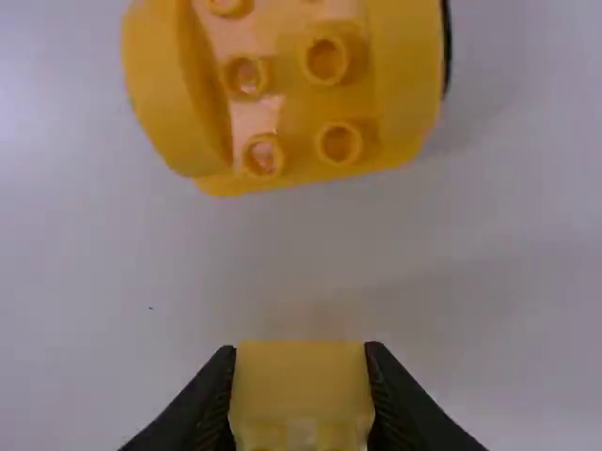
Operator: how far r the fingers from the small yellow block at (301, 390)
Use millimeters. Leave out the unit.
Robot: 15
